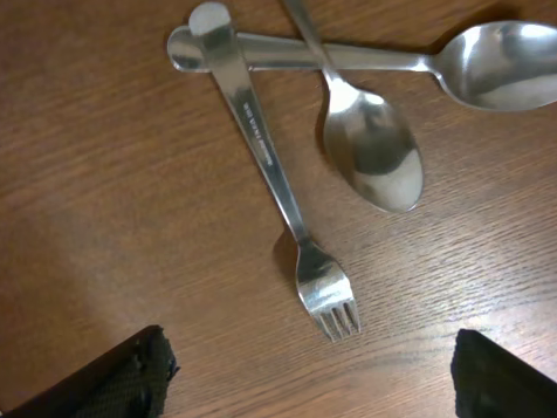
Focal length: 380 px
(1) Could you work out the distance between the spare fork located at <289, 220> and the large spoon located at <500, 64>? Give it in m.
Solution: approximately 0.129 m
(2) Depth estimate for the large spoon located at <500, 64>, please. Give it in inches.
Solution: approximately 6.9 in
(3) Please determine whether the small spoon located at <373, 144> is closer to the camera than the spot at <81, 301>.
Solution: yes
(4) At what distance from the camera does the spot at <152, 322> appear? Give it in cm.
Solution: approximately 21.4 cm
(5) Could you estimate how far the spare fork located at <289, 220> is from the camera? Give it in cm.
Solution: approximately 19.9 cm
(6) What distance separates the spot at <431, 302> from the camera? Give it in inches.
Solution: approximately 8.7 in
